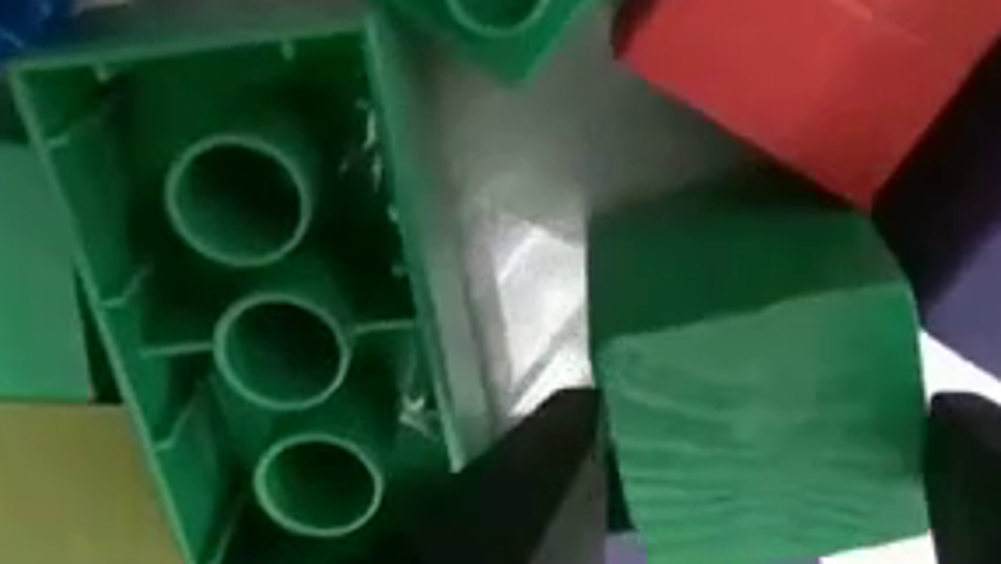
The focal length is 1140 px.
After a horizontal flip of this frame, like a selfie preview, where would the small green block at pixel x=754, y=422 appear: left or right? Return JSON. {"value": "left"}
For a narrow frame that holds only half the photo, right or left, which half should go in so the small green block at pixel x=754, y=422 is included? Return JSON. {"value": "right"}
